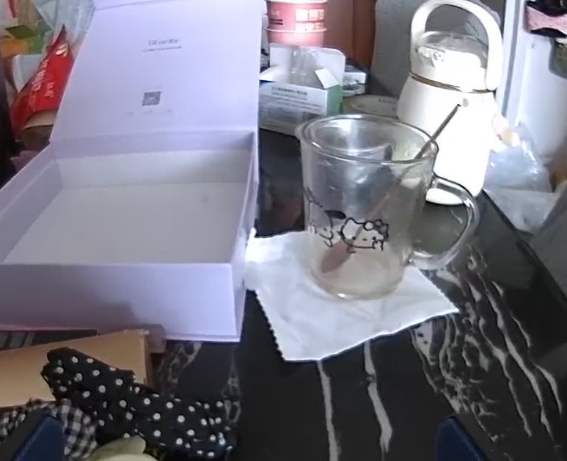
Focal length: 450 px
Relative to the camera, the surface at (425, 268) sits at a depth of 30.4 centimeters.
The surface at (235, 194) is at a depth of 43.9 centimeters.
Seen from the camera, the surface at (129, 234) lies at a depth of 37.7 centimeters.
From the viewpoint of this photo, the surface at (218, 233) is 38.1 centimeters away.
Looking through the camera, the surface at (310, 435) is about 21.9 centimeters away.
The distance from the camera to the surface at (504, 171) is 182.0 centimeters.
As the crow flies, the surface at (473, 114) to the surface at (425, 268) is 16.5 centimeters.
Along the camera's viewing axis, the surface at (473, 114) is 37.4 centimeters out.
